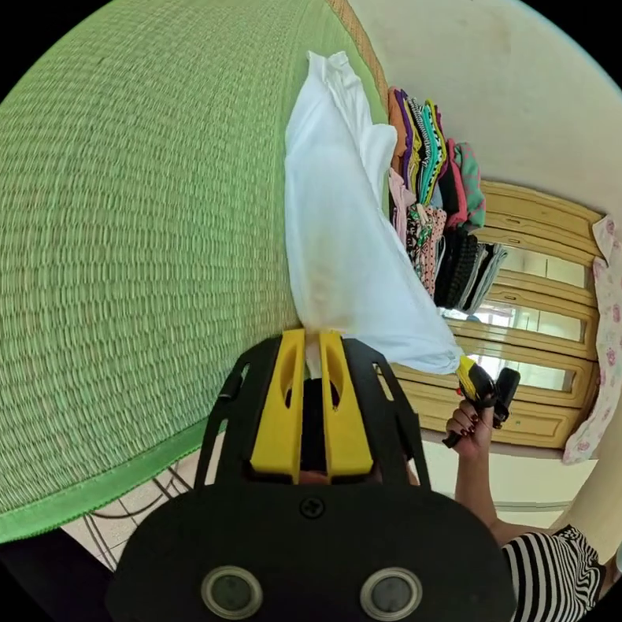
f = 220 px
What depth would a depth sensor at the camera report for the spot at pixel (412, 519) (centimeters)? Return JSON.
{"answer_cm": 3.6}
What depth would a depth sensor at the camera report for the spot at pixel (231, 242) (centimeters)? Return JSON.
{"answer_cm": 12.4}
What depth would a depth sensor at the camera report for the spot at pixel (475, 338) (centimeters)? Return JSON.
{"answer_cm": 125.1}
